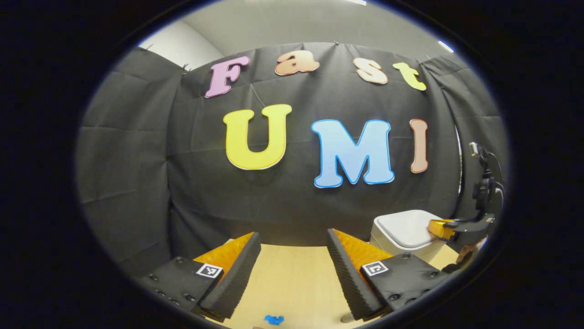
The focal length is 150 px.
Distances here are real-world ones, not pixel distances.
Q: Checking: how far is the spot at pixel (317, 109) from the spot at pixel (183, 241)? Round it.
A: The distance of the spot at pixel (317, 109) from the spot at pixel (183, 241) is about 51 inches.
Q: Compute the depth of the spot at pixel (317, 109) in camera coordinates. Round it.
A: The spot at pixel (317, 109) is at a depth of 23 inches.
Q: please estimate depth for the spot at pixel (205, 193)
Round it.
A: The z-distance from the camera to the spot at pixel (205, 193) is 27 inches.
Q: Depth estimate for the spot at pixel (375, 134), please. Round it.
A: The z-distance from the camera to the spot at pixel (375, 134) is 21 inches.
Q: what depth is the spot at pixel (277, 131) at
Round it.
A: The camera is separated from the spot at pixel (277, 131) by 24 inches.
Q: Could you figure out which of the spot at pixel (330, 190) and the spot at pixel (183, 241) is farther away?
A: Seen from the camera, of the spot at pixel (330, 190) and the spot at pixel (183, 241) the further one is the spot at pixel (183, 241).
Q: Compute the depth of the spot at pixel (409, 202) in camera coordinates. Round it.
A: The distance between the lens and the spot at pixel (409, 202) is 19 inches.
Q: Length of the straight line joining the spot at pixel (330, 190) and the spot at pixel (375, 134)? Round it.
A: The straight-line distance between the spot at pixel (330, 190) and the spot at pixel (375, 134) is 13 inches.
